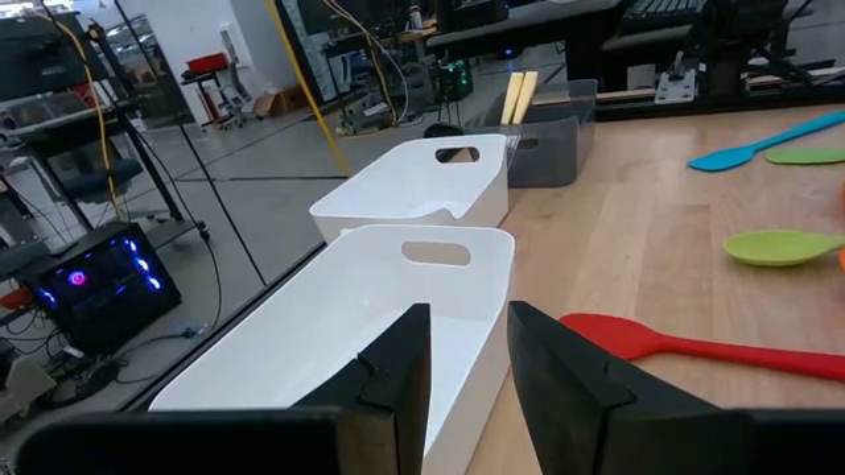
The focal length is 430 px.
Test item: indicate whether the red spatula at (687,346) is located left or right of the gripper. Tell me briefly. right
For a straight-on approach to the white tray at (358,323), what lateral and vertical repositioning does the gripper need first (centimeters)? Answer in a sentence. I'd say 6.4 centimetres left and 11.8 centimetres down.
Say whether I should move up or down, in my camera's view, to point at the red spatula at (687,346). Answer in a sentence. Shift down.
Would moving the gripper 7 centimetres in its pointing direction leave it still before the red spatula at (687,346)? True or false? True.
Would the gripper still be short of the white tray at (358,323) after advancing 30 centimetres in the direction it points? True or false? False.
